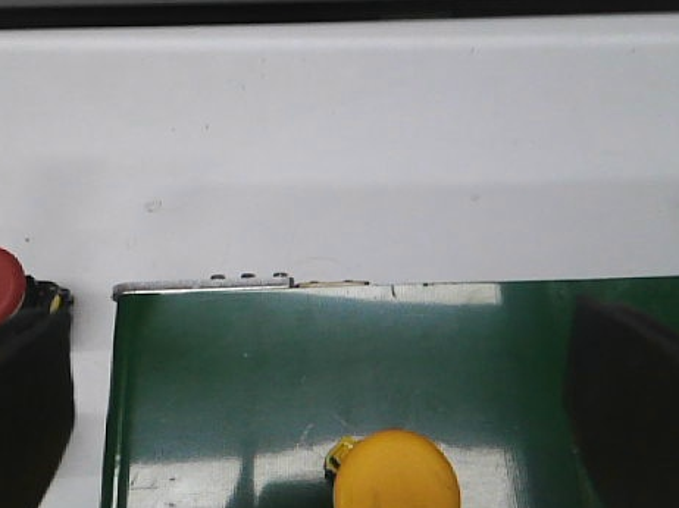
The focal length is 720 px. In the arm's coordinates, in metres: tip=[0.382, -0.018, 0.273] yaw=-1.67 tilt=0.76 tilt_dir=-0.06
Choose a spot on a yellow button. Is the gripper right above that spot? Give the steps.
Yellow button: pixel (397, 492)
Spot straight below the gripper: (318, 456)
Error right in the image ≈ 0.021 m
Error up in the image ≈ -0.013 m
Image right, in the arm's axes = (cos(yaw), sin(yaw)) = (cos(-1.67), sin(-1.67)) = (-0.099, -0.995)
Image up, in the arm's axes = (-sin(yaw), cos(yaw)) = (0.995, -0.099)
Move = error right × image right + error up × image up = 0.021 × (-0.099, -0.995) + (-0.013) × (0.995, -0.099) = (-0.015, -0.020) m
New position = tip + move = (0.382, -0.018) + (-0.015, -0.020) = (0.367, -0.038) m
Distance to move = √((-0.015)² + (-0.020)²) = 0.025 m
Lined up (within 0.02 m)? 0.025 ≥ 0.02, so no
